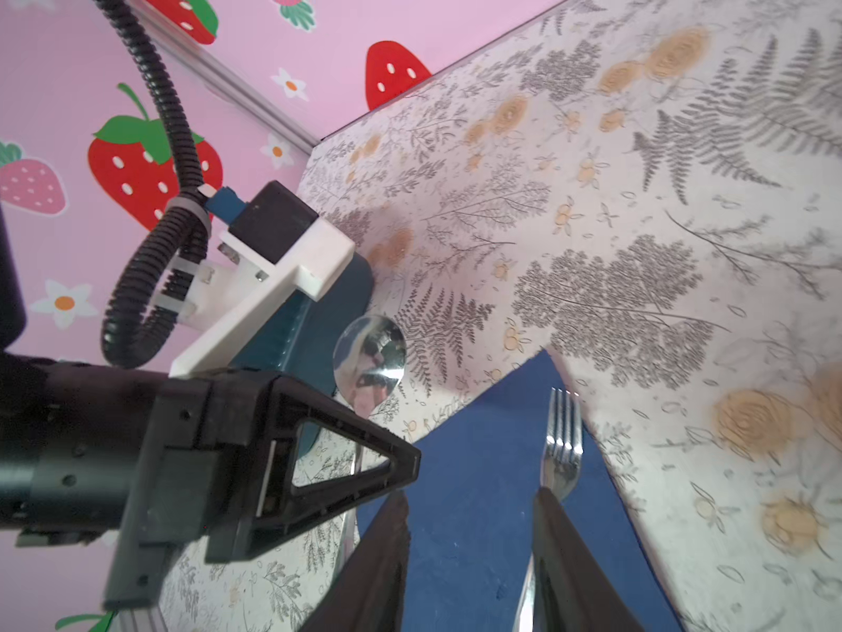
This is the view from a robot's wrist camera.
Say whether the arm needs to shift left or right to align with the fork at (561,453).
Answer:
right
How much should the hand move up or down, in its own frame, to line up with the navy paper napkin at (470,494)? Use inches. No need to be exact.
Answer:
down by 5 in
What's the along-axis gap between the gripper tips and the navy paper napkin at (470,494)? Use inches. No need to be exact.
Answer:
4 in
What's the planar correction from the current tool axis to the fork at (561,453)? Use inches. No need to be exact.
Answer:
right by 2 in / down by 3 in
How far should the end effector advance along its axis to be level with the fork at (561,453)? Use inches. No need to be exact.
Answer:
3 in
